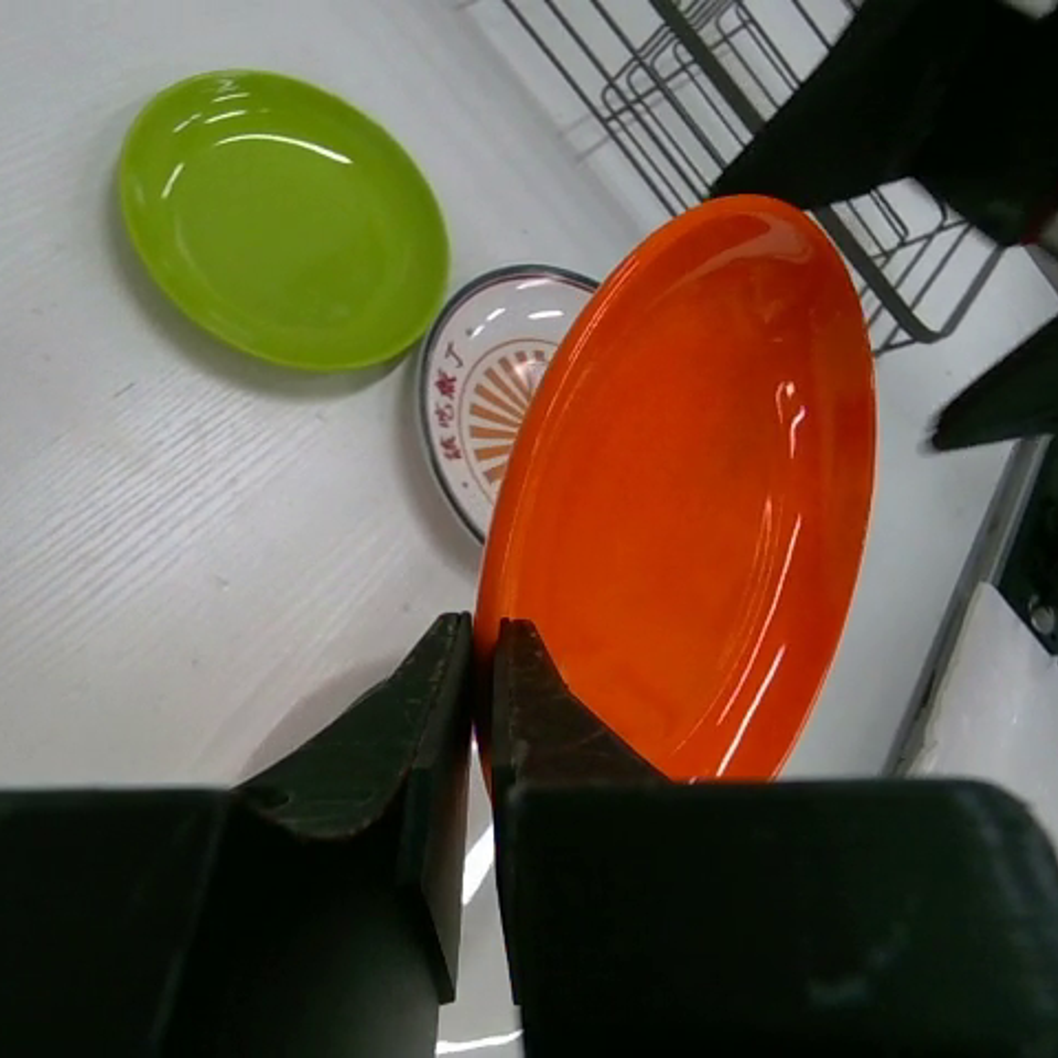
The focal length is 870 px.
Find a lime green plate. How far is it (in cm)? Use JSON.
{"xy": [281, 219], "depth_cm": 40.1}
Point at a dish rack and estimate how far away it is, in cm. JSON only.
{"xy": [677, 78], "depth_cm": 58.3}
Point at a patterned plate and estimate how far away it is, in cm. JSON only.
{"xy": [492, 342], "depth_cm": 43.9}
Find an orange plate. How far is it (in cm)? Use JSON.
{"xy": [677, 534], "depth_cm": 19.1}
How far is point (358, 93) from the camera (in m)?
0.45
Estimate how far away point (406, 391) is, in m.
0.41
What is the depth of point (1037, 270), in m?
0.78
